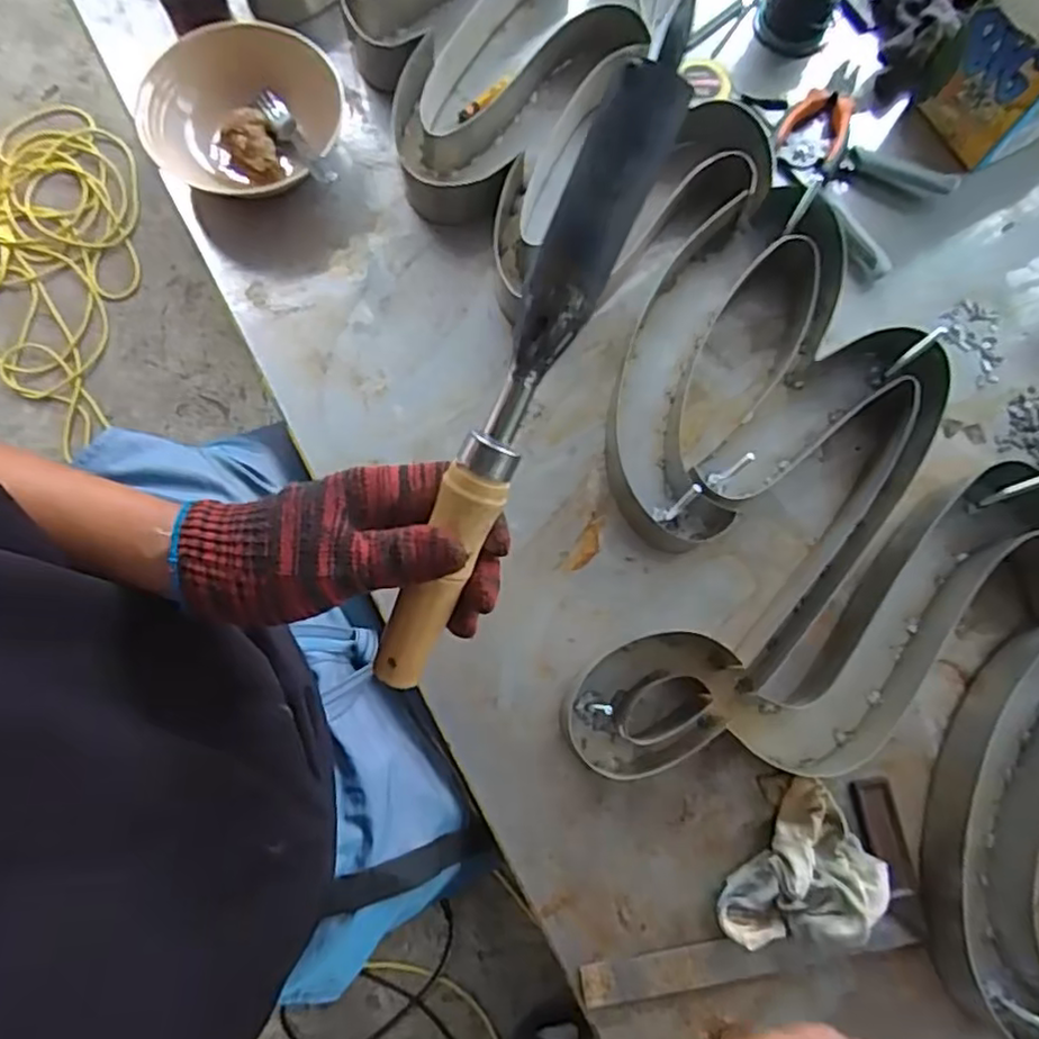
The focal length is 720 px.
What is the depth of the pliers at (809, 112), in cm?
67.2
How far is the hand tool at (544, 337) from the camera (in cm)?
32.0
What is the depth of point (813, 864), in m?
0.492
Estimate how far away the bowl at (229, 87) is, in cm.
62.8
